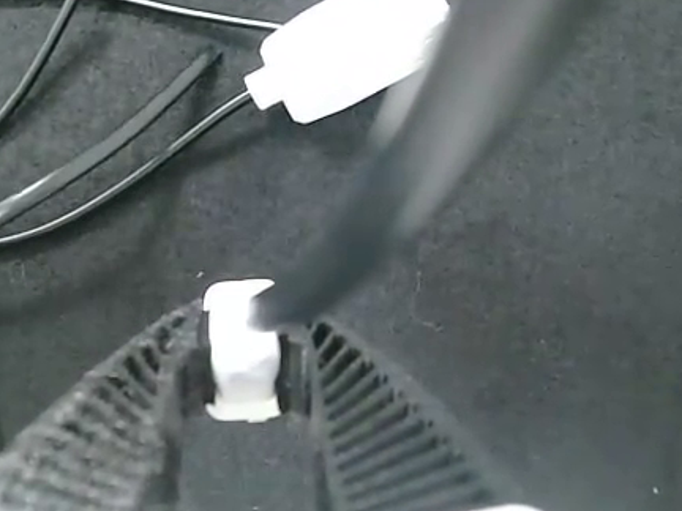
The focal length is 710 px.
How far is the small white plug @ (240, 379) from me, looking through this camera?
I'd estimate 12.1 cm.
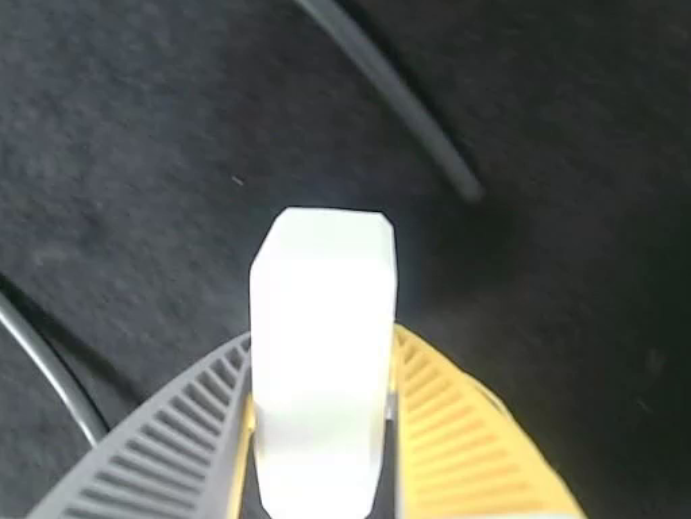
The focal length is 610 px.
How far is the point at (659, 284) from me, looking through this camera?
I'd estimate 12.8 cm.
